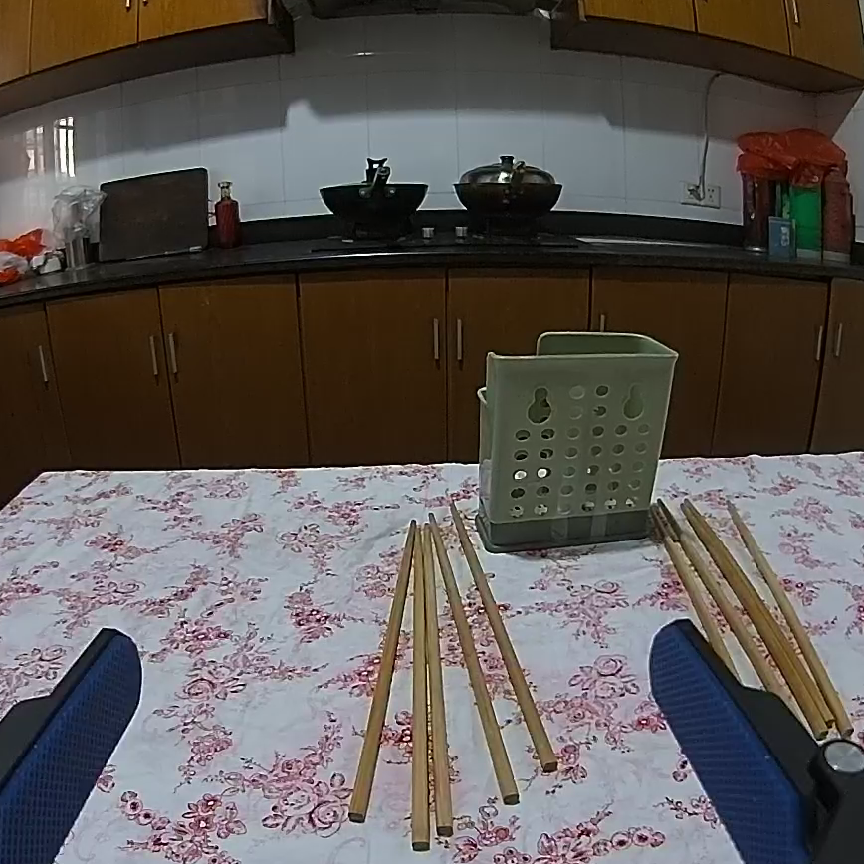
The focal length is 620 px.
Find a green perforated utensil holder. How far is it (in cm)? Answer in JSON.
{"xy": [573, 446], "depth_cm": 40.0}
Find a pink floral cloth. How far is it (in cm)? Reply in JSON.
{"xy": [220, 565], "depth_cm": 41.2}
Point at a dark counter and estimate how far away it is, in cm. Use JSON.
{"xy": [399, 257], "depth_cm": 145.4}
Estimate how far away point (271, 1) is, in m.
1.388
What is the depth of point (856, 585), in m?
0.343
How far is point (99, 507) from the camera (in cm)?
50.2
